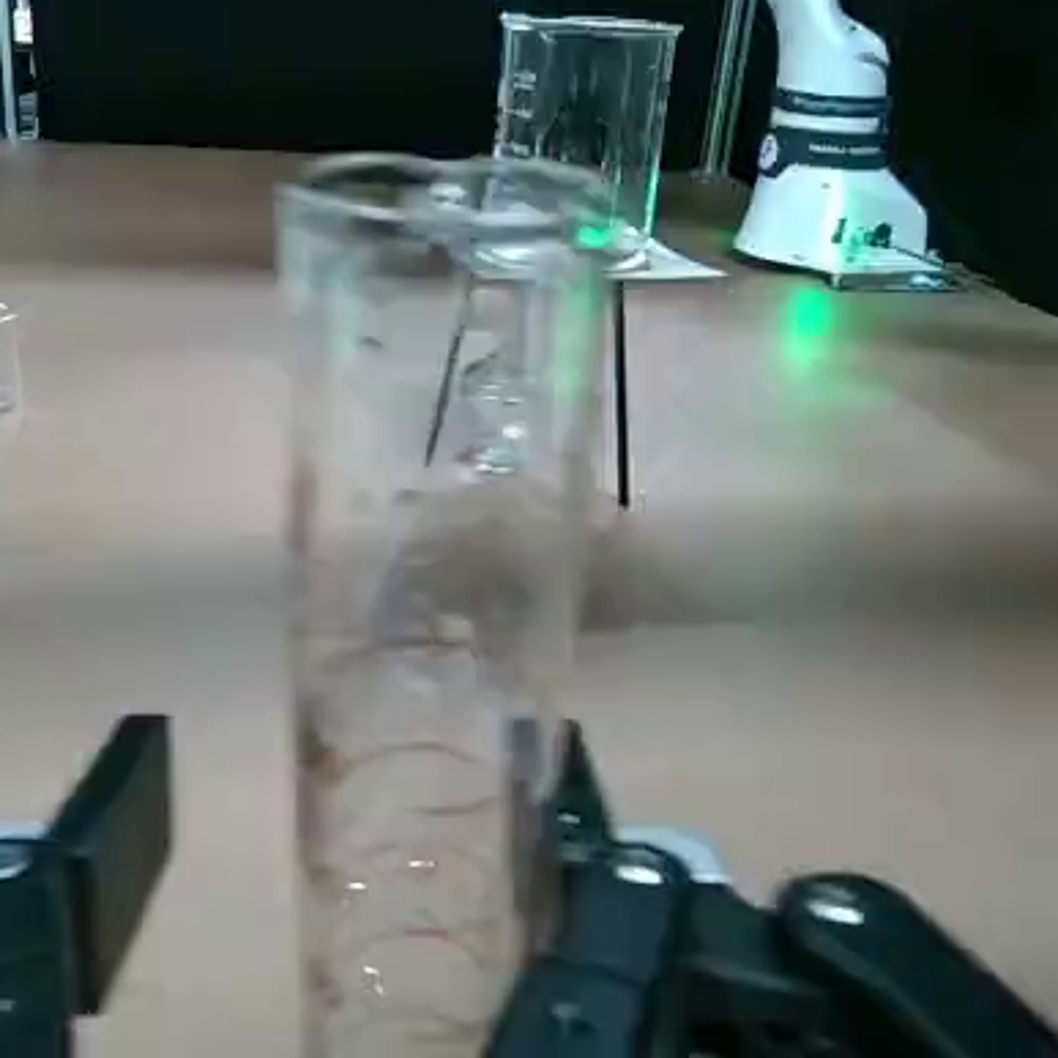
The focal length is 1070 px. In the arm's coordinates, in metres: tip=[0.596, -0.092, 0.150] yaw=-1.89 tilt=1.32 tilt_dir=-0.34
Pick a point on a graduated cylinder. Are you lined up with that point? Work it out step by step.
Graduated cylinder: pixel (433, 455)
Going straight down, the gripper lands at: (353, 760)
Gap right in the image: about 0.009 m
Gap up in the image: about -0.017 m (measured in the arm's xy plane; from this camera angle, the point appears above the landing spot)
Image right, in the arm's axes = (cos(yaw), sin(yaw)) = (cos(-1.89), sin(-1.89)) = (-0.314, -0.949)
Image up, in the arm's axes = (-sin(yaw), cos(yaw)) = (0.949, -0.314)
Move = gap right * image right + gap up * image up = 0.009 * (-0.314, -0.949) + (-0.017) * (0.949, -0.314) = (-0.019, -0.003) m
Goal = tip + move = (0.596, -0.092) + (-0.019, -0.003) = (0.577, -0.095) m
Distance to move = sqrt((-0.019)^2 + (-0.003)^2) = 0.019 m
Lined up (within 0.02 m)? 0.019 < 0.02, so yes
